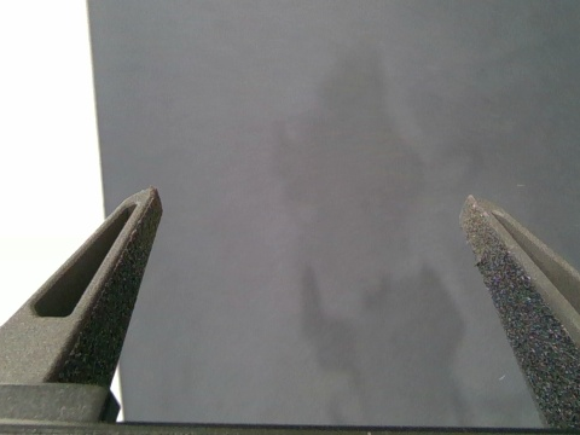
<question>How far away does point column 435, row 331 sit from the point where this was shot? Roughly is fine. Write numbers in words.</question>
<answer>thirteen inches</answer>
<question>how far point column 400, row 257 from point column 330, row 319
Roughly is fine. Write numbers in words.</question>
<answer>three inches</answer>
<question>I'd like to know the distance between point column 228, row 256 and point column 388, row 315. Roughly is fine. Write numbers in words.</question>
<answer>six inches</answer>
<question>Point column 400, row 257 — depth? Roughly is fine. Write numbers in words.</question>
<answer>thirteen inches</answer>
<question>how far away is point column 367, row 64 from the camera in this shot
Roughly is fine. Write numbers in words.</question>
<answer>fourteen inches</answer>
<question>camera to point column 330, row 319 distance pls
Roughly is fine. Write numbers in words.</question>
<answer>fourteen inches</answer>
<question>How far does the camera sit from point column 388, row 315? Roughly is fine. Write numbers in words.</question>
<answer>thirteen inches</answer>
